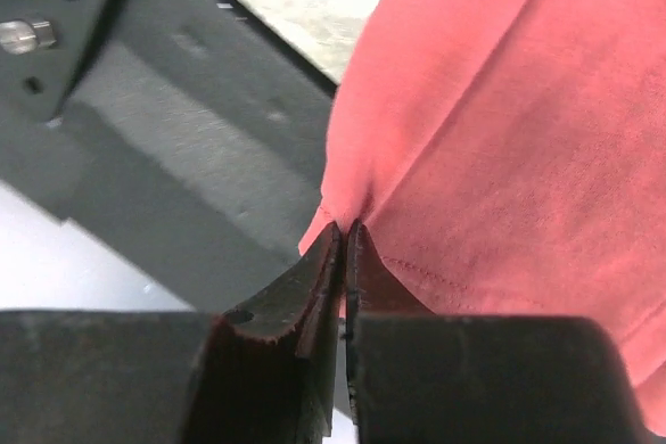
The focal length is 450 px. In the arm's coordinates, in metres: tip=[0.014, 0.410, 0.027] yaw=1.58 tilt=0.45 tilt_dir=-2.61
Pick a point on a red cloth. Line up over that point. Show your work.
Red cloth: at (524, 134)
Spot straight below the gripper: (352, 221)
Gap right in the picture ~ 0.051 m
Gap up in the picture ~ 0.036 m
Picture right, in the arm's axes = (cos(yaw), sin(yaw)) = (cos(1.58), sin(1.58)) = (-0.009, 1.000)
Picture up, in the arm's axes = (-sin(yaw), cos(yaw)) = (-1.000, -0.009)
Move = gap right * picture right + gap up * picture up = 0.051 * (-0.009, 1.000) + 0.036 * (-1.000, -0.009) = (-0.036, 0.051) m
Goal = tip + move = (0.014, 0.410) + (-0.036, 0.051) = (-0.022, 0.461) m
Distance to move = sqrt((-0.036)**2 + 0.051**2) = 0.062 m
Lined up to begin with (within 0.02 m)? 0.062 >= 0.02, so no
